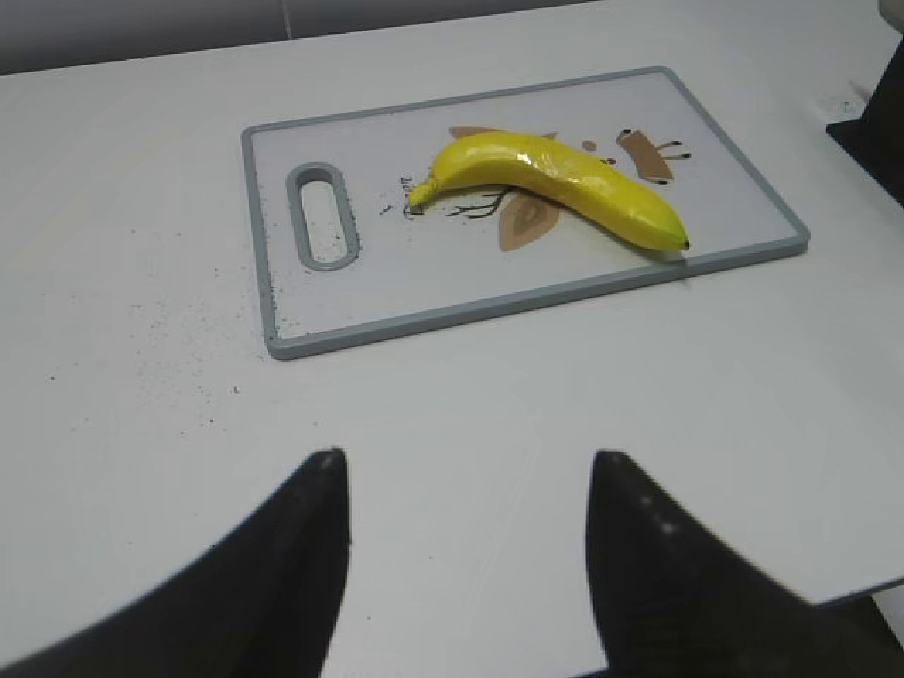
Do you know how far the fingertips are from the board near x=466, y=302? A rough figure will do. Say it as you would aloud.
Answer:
three hundred eighteen millimetres
